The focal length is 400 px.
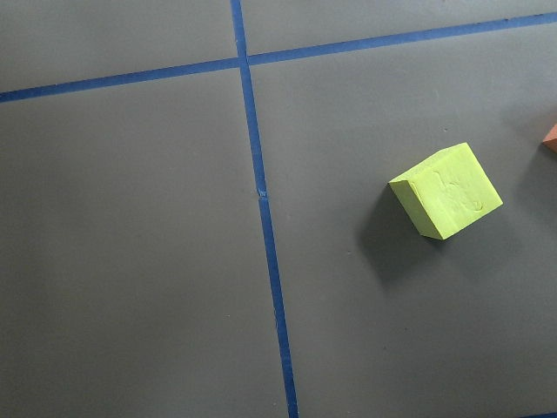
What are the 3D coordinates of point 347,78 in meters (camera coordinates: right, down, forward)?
(0.068, -0.131, 0.401)

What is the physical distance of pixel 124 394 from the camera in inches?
15.90

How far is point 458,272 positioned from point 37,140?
0.438 meters

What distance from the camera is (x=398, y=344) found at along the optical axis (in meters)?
0.403

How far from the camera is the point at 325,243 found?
403mm

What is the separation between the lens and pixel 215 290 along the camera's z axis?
403 mm

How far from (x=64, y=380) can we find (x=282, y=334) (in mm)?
223

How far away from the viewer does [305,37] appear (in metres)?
0.401

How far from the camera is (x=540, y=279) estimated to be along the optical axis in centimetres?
40.1

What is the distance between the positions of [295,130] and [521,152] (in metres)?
0.225

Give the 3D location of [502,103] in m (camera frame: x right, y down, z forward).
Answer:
(0.221, -0.107, 0.400)

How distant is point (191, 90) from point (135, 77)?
0.058 m

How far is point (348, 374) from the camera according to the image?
1.323 feet

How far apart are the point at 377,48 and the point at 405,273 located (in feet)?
0.739

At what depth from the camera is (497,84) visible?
15.74 inches

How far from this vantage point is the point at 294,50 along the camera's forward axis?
0.401 meters

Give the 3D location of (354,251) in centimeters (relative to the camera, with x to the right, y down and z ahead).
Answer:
(7.5, 4.0, 40.2)

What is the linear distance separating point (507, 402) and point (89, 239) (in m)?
0.448
